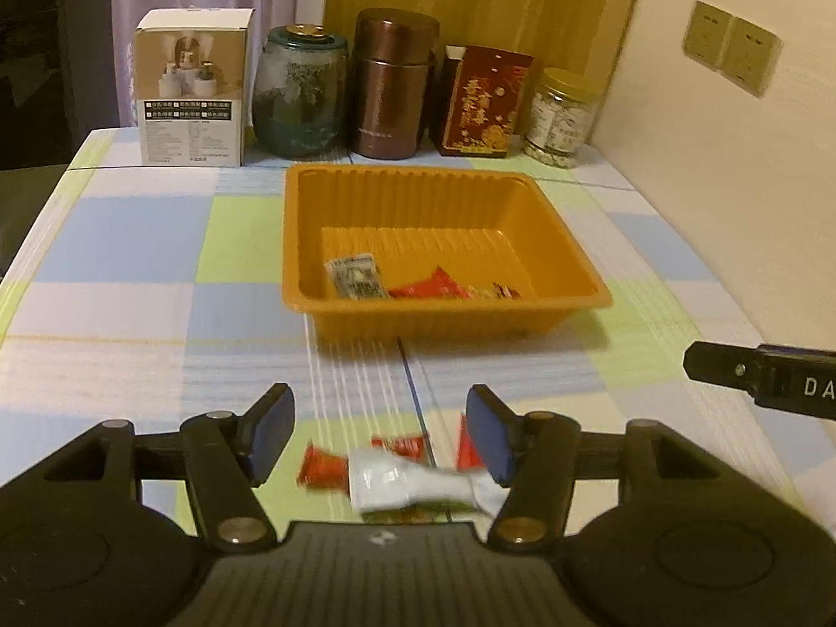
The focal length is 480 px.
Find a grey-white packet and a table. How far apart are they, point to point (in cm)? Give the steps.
Grey-white packet: at (355, 276), depth ≈ 42.0 cm
Table: at (140, 232), depth ≈ 45.2 cm
Gap across the image ≈ 23.3 cm
Depth gap = 45.2 − 42.0 = 3.2 cm
Distance = √(gap across the image² + depth gap²) = √(23.3² + 3.2²) = 23.5 cm
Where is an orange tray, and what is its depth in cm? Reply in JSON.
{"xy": [446, 308], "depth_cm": 34.3}
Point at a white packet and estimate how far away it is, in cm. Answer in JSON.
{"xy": [414, 484], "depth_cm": 27.7}
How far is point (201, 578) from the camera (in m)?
0.050
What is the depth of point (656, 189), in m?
0.663
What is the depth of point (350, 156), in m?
0.632
